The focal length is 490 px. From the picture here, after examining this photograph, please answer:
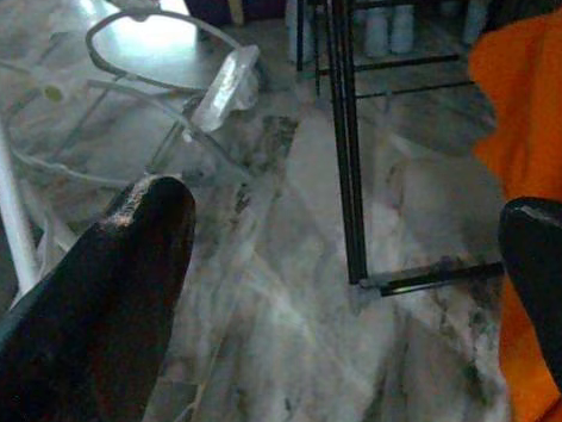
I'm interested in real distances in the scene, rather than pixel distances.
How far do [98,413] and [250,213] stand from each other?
0.986 metres

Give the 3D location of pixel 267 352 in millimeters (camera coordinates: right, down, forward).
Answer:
(-22, 240, 839)

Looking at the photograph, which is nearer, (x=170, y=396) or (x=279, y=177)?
(x=170, y=396)

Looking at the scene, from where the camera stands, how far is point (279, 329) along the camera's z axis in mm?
865

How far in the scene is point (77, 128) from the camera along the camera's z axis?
1.298 m

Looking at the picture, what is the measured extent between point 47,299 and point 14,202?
468 millimetres

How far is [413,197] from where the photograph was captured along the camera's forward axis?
1.023 metres

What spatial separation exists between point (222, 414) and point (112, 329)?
2.557 feet

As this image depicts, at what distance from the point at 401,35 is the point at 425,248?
2.249 ft

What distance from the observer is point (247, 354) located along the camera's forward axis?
33.07 inches

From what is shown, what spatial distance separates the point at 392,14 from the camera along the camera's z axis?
4.228 feet

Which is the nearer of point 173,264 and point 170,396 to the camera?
point 173,264

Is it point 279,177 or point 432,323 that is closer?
point 432,323

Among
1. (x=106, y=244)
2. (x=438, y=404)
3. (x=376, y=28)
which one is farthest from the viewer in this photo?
(x=376, y=28)

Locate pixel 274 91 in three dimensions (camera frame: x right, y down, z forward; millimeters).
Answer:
(-17, -338, 1343)

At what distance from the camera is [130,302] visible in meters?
0.070

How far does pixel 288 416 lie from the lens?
76.6 cm

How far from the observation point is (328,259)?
95.3 cm

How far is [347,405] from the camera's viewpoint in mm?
766

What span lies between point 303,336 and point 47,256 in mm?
460

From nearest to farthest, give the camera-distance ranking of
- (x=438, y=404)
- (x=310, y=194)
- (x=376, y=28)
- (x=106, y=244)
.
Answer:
(x=106, y=244) → (x=438, y=404) → (x=310, y=194) → (x=376, y=28)

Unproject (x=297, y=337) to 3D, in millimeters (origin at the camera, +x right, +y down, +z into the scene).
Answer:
(29, 220, 850)

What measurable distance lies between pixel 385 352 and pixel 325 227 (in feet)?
0.962
